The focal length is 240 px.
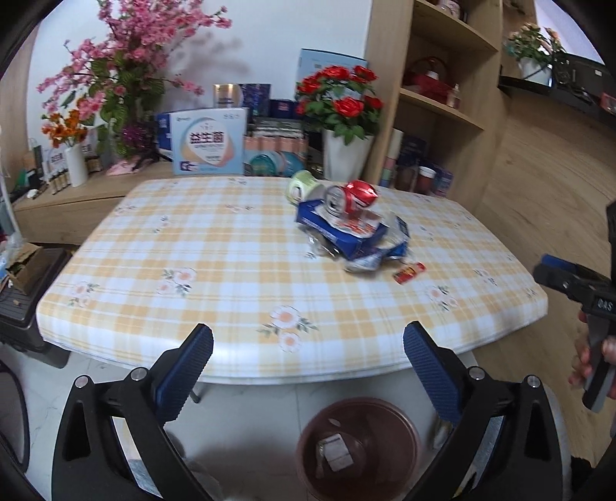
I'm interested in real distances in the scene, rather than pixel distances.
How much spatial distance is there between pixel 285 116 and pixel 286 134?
0.13 meters

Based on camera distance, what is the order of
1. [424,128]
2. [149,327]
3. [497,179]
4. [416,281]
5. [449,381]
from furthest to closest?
1. [424,128]
2. [497,179]
3. [416,281]
4. [149,327]
5. [449,381]

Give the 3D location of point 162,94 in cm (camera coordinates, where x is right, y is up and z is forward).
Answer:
(-61.9, 69.7, 70.0)

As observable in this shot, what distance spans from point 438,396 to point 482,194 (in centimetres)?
106.5

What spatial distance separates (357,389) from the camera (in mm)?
696

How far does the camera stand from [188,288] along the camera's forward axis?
318mm

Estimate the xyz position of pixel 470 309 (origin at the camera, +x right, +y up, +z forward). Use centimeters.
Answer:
(30.2, -9.8, 35.2)

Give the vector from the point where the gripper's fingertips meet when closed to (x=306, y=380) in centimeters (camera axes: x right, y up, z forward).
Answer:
(0.0, -11.9, 13.6)

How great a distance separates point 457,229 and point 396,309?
45.0 cm

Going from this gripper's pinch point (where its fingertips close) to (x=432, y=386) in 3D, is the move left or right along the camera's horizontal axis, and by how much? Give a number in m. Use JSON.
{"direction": "right", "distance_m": 0.050}

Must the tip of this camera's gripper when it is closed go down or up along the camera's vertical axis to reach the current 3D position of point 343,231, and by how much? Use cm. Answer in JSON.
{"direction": "up", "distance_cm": 7.5}

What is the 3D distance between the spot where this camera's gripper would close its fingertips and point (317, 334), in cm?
17.4

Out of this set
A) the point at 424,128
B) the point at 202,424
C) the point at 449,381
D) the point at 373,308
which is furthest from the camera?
the point at 424,128

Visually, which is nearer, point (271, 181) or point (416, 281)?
point (416, 281)

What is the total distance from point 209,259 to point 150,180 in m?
0.49

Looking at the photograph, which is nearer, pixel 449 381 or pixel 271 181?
pixel 449 381

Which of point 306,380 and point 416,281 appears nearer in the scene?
point 306,380

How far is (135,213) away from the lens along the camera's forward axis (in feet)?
1.52

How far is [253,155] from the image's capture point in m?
0.68

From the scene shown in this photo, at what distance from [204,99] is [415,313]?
3.616ft

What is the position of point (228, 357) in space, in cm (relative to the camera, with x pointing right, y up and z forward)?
(-9.3, -12.0, 25.4)

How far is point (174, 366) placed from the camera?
0.229ft

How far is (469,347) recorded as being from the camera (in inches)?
12.33

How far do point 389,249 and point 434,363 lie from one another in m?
0.30

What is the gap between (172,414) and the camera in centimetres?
6.1

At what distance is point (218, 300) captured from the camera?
31.2cm

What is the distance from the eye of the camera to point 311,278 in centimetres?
37.3
